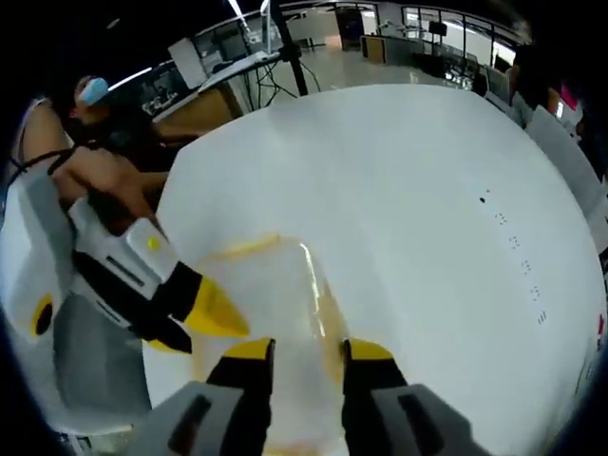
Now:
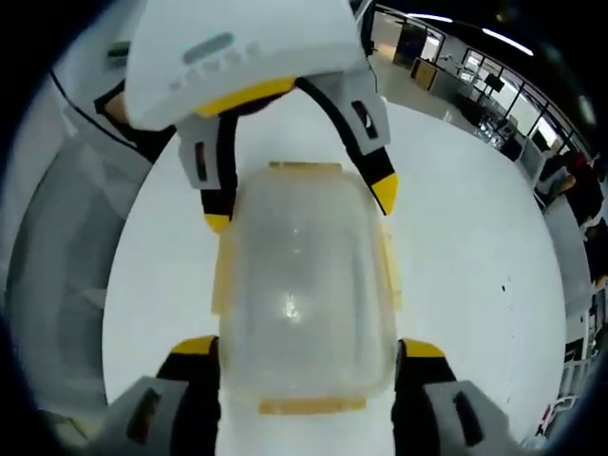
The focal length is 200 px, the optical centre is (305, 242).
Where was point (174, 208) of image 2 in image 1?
[178, 233]
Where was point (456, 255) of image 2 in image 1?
[412, 187]
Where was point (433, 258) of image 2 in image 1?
[385, 197]
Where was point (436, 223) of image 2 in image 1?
[383, 169]
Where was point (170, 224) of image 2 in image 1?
[177, 244]
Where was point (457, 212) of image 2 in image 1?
[406, 152]
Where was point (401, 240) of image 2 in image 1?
[348, 193]
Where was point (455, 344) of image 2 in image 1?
[437, 266]
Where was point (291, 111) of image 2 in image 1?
[246, 133]
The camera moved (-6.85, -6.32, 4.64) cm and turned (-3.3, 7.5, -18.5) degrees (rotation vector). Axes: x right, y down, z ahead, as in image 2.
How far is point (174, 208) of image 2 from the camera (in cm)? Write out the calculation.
Match in image 1: (178, 233)
Lens distortion: too large to triangulate
Estimated depth ≈ 21.9 cm
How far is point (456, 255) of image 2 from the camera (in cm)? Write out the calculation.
Match in image 1: (412, 187)
Lens distortion: too large to triangulate
Estimated depth ≈ 21.6 cm
